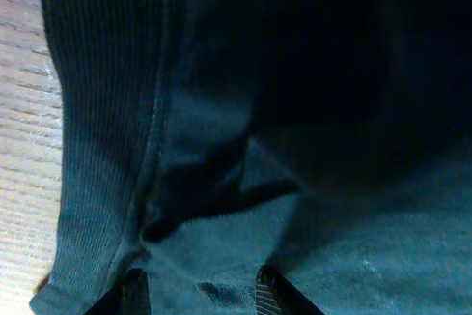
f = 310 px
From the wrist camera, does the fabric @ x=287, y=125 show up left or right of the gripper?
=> Right
